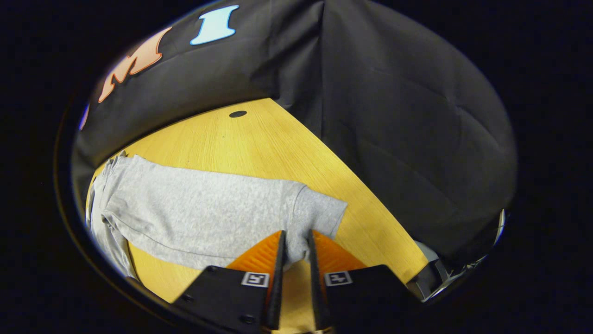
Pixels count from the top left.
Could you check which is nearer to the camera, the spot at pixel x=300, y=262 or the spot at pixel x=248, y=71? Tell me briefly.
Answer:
The spot at pixel x=300, y=262 is nearer the lens.
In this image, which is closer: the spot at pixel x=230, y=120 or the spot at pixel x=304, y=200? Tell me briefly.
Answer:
The spot at pixel x=304, y=200 is nearer.
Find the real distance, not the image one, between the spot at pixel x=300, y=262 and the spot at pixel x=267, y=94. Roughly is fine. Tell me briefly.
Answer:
That's roughly 647 millimetres.
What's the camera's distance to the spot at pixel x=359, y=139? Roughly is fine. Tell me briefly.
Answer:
I'd say 649 millimetres.
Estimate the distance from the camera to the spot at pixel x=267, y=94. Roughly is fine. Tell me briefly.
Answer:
Close to 548 millimetres.
